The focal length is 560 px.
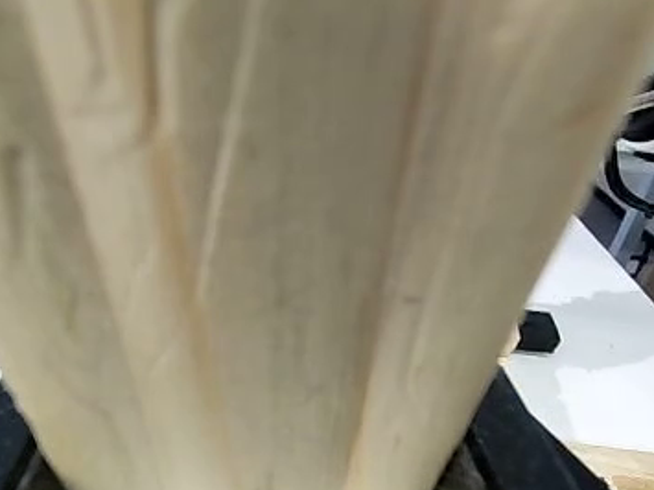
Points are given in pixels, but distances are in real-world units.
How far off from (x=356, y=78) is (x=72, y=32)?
0.089 feet

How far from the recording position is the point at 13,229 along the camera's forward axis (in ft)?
0.18

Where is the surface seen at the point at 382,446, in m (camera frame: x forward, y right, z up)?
(0.058, 0.006, -0.021)

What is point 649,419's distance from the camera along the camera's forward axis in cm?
35.6

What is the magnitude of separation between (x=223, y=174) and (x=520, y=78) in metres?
0.03

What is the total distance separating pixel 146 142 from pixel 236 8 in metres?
0.02

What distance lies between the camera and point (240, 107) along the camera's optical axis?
61 millimetres

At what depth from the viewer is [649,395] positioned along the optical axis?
0.38 m

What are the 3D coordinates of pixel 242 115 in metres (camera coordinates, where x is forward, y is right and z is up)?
(0.061, -0.009, 0.014)

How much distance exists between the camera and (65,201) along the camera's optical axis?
0.166 feet

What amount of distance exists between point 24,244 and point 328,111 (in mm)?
33

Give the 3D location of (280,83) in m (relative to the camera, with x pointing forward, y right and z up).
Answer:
(0.059, -0.005, 0.017)

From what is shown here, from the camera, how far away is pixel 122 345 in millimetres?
52

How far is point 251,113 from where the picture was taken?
2.38 inches

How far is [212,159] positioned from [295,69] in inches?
0.49

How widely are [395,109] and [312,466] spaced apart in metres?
0.04

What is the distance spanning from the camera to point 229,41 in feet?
0.20

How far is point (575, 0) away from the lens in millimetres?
50
